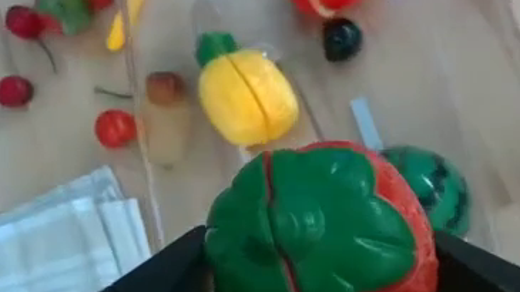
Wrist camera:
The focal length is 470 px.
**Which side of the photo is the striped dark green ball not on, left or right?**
left

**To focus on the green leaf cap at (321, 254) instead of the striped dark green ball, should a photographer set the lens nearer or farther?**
nearer

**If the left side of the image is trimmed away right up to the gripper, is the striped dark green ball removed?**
no

